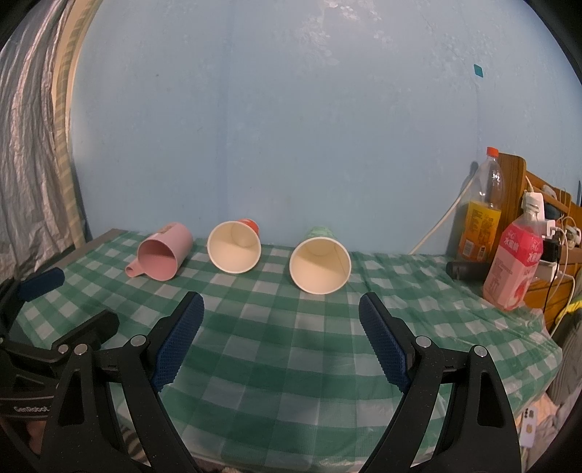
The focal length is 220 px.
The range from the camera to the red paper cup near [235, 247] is 426 millimetres.
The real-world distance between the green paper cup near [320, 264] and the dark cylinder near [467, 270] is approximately 303 millimetres.
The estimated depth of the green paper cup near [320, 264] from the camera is 366 millimetres.
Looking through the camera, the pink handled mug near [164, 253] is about 377 millimetres away.
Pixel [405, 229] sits 428 millimetres from the camera.
